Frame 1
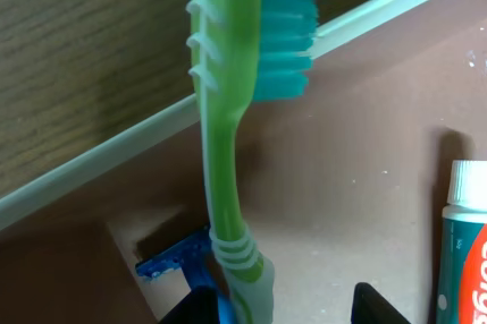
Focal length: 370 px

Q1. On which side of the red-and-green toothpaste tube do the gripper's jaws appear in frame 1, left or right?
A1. left

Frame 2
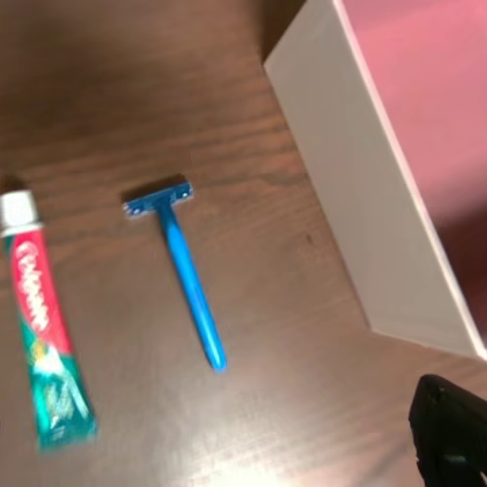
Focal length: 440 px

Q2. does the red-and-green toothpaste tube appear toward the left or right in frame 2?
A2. left

